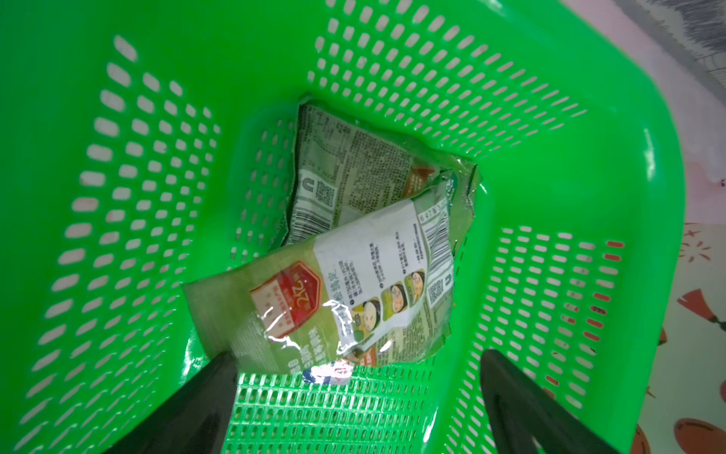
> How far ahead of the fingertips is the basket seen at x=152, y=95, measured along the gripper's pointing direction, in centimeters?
3.8 centimeters.
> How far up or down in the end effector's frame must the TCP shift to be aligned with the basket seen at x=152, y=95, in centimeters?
Up: 8.5 centimeters.
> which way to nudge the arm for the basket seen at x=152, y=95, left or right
Left.
